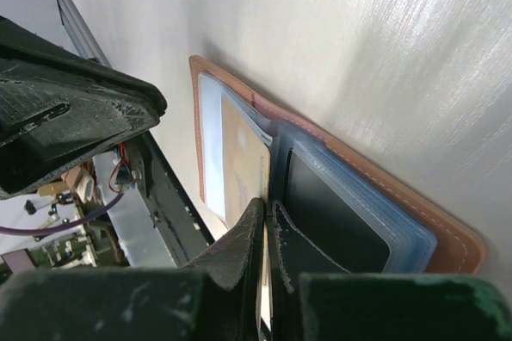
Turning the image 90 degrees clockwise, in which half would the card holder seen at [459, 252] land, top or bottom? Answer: bottom
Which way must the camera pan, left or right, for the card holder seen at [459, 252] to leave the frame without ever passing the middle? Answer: left
